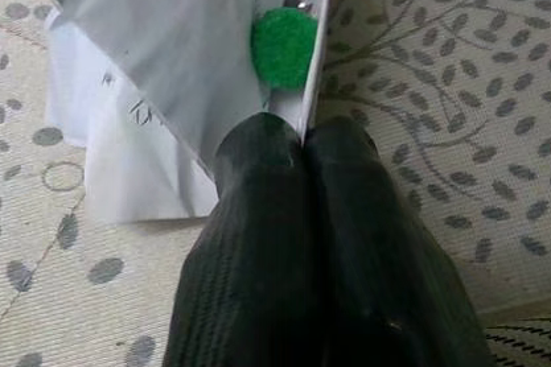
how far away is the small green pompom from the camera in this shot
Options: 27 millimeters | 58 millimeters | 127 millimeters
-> 127 millimeters
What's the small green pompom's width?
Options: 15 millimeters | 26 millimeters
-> 15 millimeters
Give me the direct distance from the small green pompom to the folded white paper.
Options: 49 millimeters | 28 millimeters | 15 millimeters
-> 28 millimeters
